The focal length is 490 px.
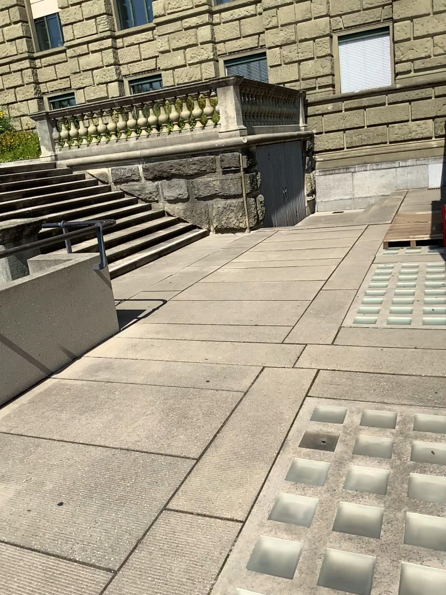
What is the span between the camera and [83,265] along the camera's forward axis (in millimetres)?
4377

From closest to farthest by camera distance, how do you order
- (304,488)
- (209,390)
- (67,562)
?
(67,562) < (304,488) < (209,390)

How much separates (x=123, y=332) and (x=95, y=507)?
2408 mm

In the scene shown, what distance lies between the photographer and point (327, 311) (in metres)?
4.48

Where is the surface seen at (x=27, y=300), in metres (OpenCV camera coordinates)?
(-1.46, 0.02, 3.69)

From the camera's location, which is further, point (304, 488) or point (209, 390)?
point (209, 390)

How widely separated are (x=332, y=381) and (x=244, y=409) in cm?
63

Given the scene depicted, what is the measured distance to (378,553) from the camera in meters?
1.85

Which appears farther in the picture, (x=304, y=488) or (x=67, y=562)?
(x=304, y=488)

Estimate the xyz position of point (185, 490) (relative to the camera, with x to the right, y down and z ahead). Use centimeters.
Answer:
(-17, 91, 234)

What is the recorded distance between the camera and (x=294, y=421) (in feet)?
9.12

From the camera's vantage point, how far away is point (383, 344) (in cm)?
368

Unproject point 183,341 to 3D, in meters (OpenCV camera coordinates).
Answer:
(-0.34, 0.38, 4.21)

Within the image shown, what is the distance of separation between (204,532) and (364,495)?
0.71 metres

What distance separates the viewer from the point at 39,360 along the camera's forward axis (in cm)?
379

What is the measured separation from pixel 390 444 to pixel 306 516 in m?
0.65

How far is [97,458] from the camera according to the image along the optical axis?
2686 mm

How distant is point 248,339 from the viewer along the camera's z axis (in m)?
4.10

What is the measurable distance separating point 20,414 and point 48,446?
574 millimetres

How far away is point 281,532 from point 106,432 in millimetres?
1323

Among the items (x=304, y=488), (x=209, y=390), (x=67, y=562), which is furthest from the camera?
(x=209, y=390)

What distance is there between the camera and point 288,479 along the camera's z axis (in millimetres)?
2306
